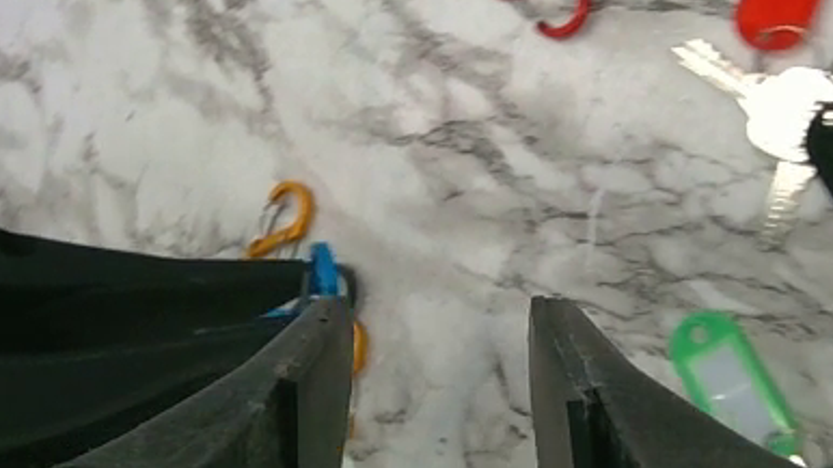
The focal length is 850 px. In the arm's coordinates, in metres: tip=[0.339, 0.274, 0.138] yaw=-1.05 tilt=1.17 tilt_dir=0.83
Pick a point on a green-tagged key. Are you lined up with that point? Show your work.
Green-tagged key: at (726, 378)
Spot straight below the gripper: (698, 332)
Offset right in the picture ≈ 0.007 m
Offset up in the picture ≈ -0.013 m
Picture right, in the arm's axes = (cos(yaw), sin(yaw)) = (cos(-1.05), sin(-1.05)) = (0.498, -0.867)
Picture up, in the arm's axes = (-sin(yaw), cos(yaw)) = (0.867, 0.498)
Move = offset right × picture right + offset up × picture up = 0.007 × (0.498, -0.867) + (-0.013) × (0.867, 0.498) = (-0.008, -0.013) m
Goal = tip + move = (0.339, 0.274) + (-0.008, -0.013) = (0.331, 0.261) m
Distance to move = √((-0.008)² + (-0.013)²) = 0.015 m
Lined up (within 0.02 m)? 0.015 < 0.02, so yes
